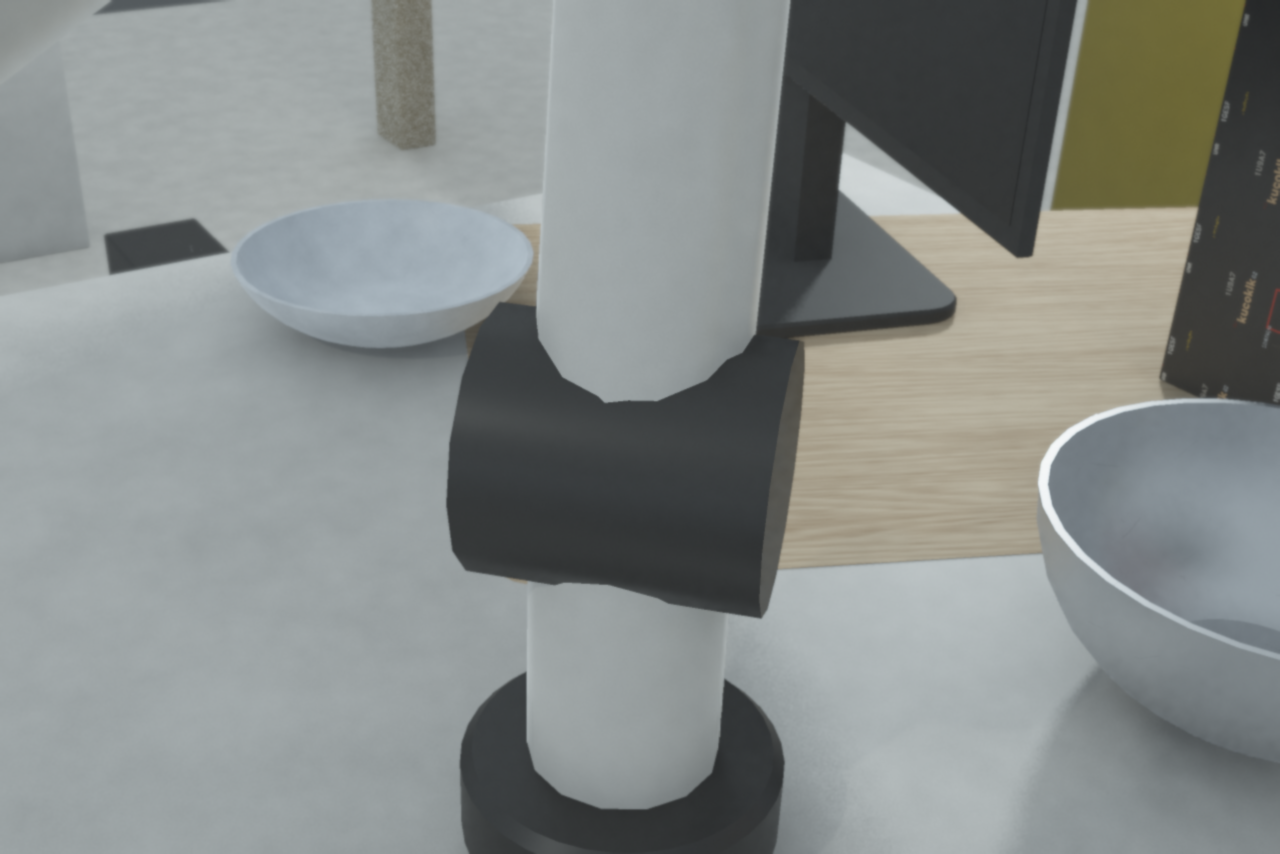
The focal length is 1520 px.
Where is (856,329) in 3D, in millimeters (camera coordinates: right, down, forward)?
(123, -56, 865)

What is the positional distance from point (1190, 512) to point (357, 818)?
370 millimetres

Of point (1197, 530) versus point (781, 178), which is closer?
point (1197, 530)

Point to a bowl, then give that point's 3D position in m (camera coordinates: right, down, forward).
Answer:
[382,270], at (-0.153, -0.093, 0.901)

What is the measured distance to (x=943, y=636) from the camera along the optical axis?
61.9cm

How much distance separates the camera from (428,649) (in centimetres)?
60.0

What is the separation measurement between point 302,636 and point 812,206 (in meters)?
0.45

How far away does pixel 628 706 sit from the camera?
0.46 m

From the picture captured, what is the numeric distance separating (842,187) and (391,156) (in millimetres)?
2878

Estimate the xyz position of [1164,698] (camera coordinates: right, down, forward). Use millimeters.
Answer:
(183, 94, 529)

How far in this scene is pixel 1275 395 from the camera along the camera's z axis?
30.43 inches

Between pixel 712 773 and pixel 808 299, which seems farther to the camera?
pixel 808 299

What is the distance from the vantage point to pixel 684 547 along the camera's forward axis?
412 mm

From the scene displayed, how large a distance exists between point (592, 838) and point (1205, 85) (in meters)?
2.58

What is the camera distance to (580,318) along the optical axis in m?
0.41

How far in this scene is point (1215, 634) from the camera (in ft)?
1.63

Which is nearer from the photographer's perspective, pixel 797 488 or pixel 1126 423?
pixel 1126 423

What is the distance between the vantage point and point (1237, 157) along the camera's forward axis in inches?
29.70
